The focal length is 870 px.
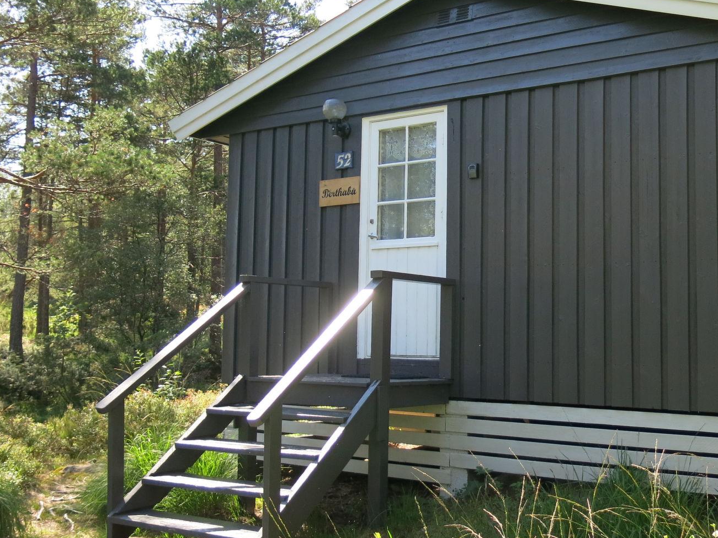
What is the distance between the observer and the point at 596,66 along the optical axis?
18.8 feet

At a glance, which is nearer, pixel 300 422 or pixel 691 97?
pixel 691 97

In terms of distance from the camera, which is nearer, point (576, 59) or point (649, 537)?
point (649, 537)

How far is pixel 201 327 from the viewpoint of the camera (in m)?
5.90

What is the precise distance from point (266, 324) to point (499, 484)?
249 cm

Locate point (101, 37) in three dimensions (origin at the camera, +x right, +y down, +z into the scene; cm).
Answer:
(-444, -403, 1548)

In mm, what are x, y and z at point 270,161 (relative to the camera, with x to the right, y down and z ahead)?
(-754, -925, 7579)

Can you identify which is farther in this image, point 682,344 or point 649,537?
point 682,344

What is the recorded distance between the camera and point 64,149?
14334 millimetres

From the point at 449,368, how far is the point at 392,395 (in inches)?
29.3

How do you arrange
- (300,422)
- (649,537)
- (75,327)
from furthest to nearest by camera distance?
(75,327), (300,422), (649,537)

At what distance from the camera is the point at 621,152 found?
5.61 m

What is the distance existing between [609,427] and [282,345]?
2866mm

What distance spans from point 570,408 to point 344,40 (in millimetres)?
3396

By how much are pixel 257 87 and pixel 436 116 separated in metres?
1.72

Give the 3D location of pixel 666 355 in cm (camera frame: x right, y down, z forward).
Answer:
(191, 54, 531)

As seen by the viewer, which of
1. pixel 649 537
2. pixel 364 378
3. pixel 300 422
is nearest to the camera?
pixel 649 537

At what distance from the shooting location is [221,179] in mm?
19581

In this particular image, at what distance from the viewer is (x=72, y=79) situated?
74.4 ft

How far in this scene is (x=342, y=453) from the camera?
516 centimetres

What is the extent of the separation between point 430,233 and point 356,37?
176 cm

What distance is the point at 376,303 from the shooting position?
220 inches

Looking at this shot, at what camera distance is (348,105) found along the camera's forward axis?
23.1 ft
